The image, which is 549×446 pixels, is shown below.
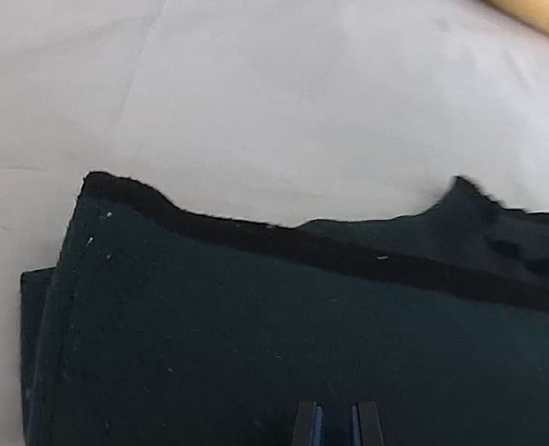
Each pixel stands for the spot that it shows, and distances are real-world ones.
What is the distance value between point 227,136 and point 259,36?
12.3cm

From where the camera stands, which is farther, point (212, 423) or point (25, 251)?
point (25, 251)

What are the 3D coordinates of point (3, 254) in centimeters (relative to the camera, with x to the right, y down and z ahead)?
(-10.9, 0.9, 17.3)

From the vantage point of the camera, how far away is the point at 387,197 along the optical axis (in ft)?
0.832

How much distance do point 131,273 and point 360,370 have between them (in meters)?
0.080

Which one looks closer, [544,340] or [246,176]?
[544,340]

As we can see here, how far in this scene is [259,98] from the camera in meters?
0.282

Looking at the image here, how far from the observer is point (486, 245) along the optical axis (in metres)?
0.204

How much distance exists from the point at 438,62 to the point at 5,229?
0.366 meters

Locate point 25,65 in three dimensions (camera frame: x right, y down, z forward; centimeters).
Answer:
(-14.9, -9.8, 25.1)

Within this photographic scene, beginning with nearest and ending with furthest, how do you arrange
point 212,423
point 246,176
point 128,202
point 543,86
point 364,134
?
point 212,423, point 128,202, point 246,176, point 364,134, point 543,86

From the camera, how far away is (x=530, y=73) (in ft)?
1.570

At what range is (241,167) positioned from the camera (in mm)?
239

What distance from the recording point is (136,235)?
15.8 centimetres

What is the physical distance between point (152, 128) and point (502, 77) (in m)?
0.360

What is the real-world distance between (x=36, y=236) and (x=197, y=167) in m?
0.084

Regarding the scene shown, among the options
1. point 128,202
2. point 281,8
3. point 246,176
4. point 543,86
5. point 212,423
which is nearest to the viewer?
point 212,423

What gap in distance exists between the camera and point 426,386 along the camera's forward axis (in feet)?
0.492

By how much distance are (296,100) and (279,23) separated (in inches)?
4.11

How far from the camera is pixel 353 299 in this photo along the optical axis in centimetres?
16.8

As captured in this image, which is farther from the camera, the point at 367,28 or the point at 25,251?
the point at 367,28

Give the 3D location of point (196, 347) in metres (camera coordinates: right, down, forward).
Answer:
(-0.024, 0.037, 0.141)

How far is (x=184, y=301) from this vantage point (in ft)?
0.492
